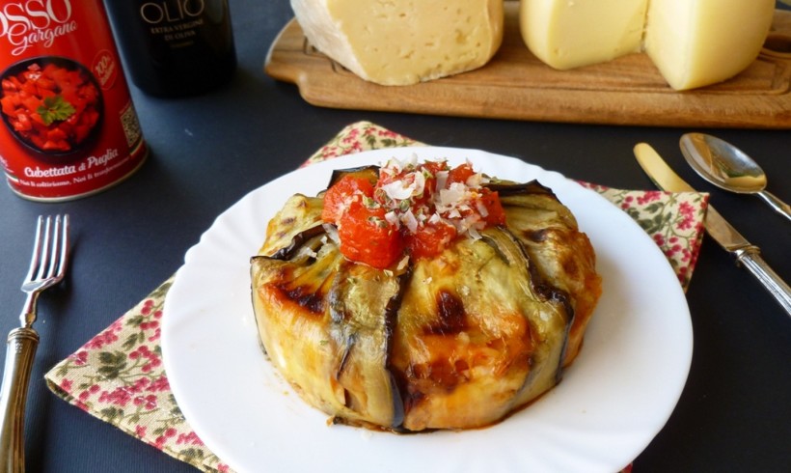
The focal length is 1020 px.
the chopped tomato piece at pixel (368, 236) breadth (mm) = 28
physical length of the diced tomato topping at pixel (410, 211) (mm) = 72
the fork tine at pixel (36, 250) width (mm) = 4
